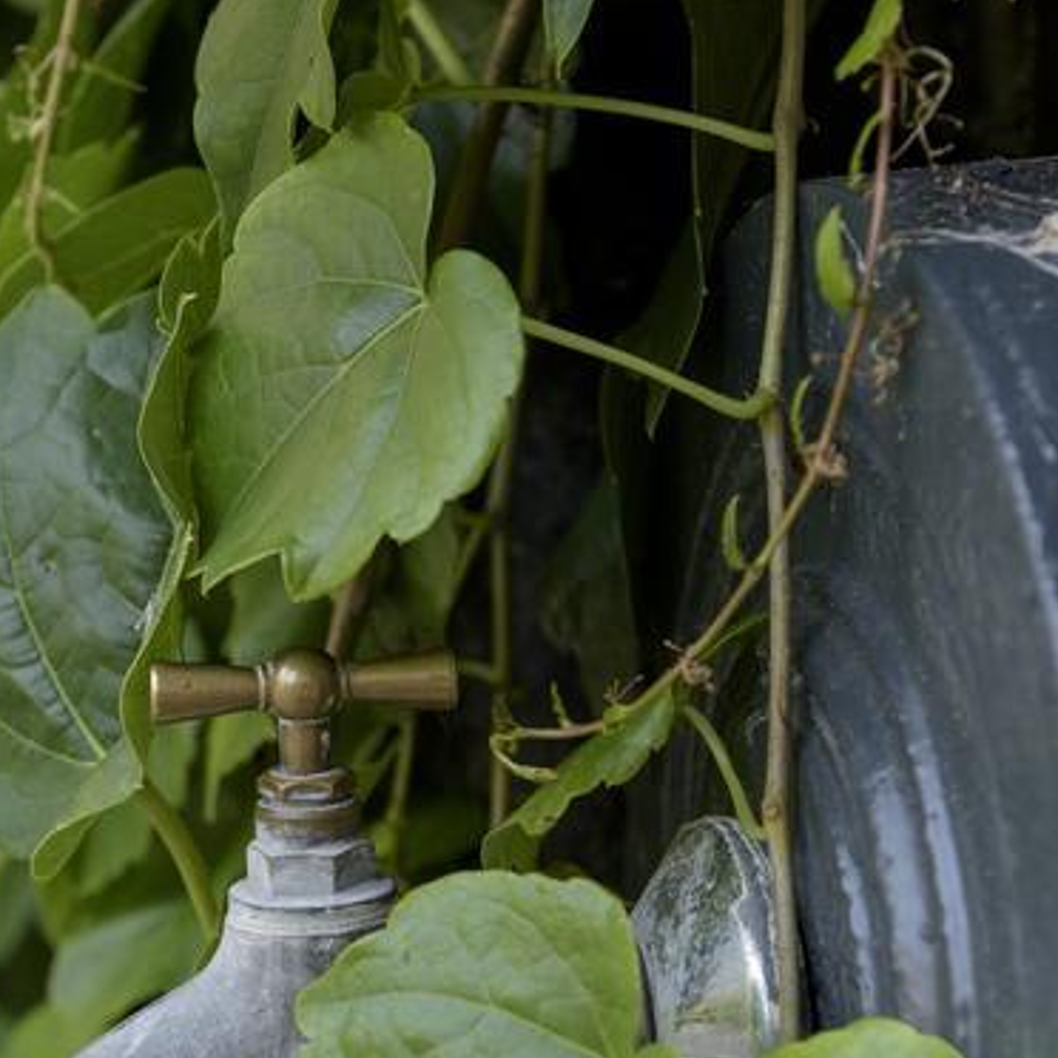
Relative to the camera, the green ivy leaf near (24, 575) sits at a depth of thirty-three inches.
